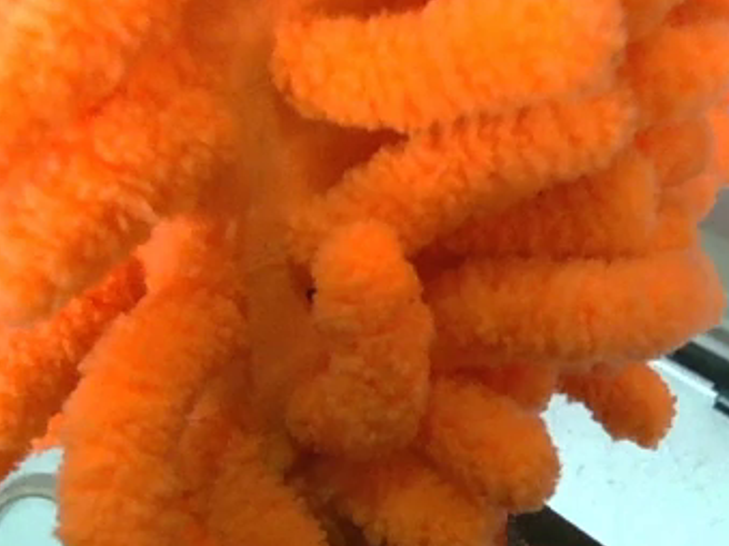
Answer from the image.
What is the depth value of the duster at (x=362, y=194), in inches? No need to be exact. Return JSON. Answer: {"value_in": 3}
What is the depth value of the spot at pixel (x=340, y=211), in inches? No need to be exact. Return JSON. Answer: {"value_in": 3}
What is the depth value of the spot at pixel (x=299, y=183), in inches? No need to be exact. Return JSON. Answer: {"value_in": 3}
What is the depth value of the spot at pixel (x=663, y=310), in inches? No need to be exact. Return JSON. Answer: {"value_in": 3}
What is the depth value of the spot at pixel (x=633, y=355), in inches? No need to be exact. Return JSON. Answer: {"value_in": 3}
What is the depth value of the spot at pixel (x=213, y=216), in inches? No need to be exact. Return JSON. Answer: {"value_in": 3}
